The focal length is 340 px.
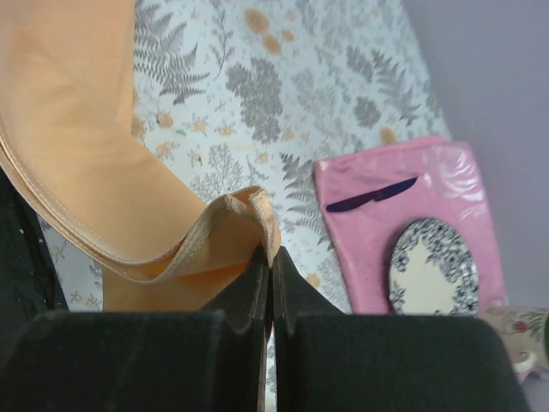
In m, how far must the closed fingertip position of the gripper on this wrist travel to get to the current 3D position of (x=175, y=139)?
0.305

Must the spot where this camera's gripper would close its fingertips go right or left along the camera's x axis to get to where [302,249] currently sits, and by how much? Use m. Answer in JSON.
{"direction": "right", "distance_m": 0.040}

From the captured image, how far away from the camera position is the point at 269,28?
19.88 inches

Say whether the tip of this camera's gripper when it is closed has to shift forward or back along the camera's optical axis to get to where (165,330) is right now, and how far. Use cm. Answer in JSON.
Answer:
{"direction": "back", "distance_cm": 11.7}

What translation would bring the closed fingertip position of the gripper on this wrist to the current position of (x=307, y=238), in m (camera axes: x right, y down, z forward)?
(0.047, 0.021, 0.327)

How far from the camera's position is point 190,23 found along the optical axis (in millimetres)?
445

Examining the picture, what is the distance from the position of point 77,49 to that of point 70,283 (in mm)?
234

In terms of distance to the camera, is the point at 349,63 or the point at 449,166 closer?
the point at 349,63

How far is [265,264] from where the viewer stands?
0.116 m

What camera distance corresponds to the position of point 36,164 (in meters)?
0.253

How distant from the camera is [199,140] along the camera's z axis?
424mm

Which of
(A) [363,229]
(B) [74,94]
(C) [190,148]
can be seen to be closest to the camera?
(B) [74,94]

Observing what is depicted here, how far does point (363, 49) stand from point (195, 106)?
1.130 ft

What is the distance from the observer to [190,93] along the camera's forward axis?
42.9 cm

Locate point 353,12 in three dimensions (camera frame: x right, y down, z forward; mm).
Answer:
(142, -355, 601)

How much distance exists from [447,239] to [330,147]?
0.273 m

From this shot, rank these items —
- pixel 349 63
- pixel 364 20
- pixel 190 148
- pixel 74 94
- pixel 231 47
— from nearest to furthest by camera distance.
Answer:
pixel 74 94, pixel 190 148, pixel 231 47, pixel 349 63, pixel 364 20

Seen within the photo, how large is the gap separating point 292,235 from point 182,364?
0.438m

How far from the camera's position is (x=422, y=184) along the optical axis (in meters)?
0.600

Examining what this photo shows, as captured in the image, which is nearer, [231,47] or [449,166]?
[231,47]

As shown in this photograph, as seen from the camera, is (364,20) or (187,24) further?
(364,20)

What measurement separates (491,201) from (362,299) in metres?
0.381

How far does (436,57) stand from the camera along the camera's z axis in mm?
679

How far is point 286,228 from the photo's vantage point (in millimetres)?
463

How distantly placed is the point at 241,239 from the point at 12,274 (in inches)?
11.53

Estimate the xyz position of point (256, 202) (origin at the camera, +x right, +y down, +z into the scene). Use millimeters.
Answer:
(-8, -3, 136)

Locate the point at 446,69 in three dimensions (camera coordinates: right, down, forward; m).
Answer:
(0.344, -0.282, 0.669)
